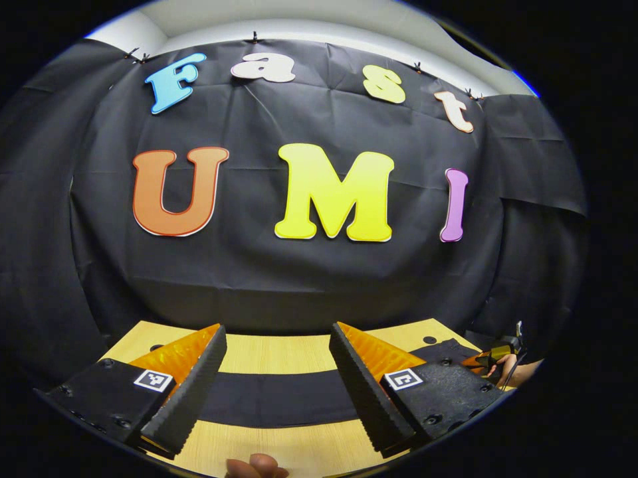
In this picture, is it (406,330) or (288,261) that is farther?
(406,330)

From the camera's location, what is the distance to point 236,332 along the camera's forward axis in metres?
0.57

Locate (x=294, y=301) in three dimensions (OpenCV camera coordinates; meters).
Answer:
(-0.070, 0.210, 0.605)

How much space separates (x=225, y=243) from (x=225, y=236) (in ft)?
0.07

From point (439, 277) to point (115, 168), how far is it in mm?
1276

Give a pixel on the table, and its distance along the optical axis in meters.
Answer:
[283,352], 0.528 meters

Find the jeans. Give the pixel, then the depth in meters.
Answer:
(269, 396), 0.332 meters

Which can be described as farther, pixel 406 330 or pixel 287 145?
pixel 406 330

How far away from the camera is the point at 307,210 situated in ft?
1.93

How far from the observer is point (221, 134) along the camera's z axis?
0.51m

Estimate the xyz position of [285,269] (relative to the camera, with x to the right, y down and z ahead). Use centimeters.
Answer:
(-9.3, 9.7, 58.6)

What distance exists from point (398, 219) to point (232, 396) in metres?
0.73

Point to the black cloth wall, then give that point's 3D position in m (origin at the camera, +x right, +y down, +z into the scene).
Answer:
[283,279], at (-0.099, 0.130, 0.588)

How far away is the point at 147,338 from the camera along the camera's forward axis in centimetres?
41.8

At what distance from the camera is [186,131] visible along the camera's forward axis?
480 mm

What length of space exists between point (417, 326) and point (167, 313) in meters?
0.92

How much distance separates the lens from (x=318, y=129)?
1.894ft

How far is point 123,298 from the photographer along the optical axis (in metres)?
0.47

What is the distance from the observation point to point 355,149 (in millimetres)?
612

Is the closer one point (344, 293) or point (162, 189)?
point (162, 189)
